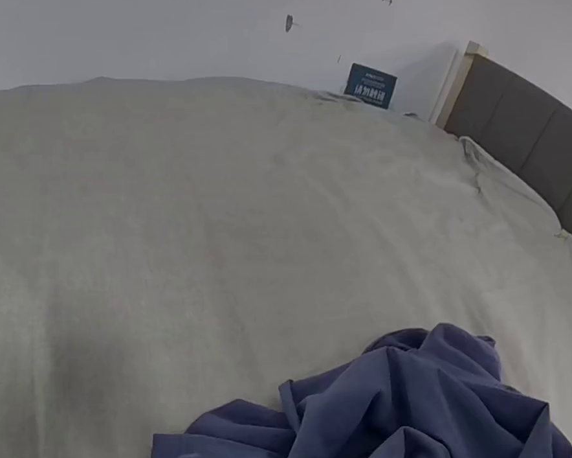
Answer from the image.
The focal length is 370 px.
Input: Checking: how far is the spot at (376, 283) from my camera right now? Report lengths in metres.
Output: 0.366
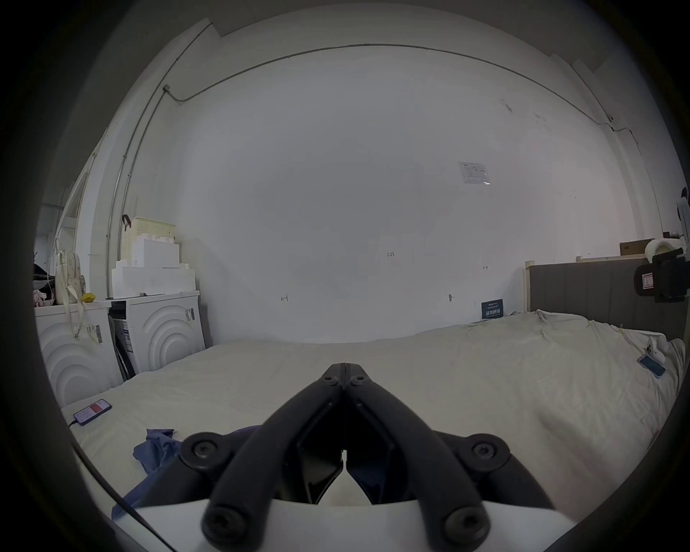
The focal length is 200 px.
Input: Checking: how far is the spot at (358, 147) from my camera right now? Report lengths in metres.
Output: 1.150
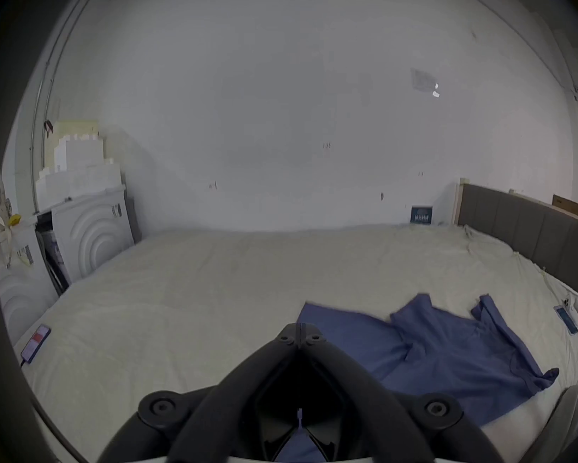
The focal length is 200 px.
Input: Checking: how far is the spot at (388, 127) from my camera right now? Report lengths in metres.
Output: 0.970
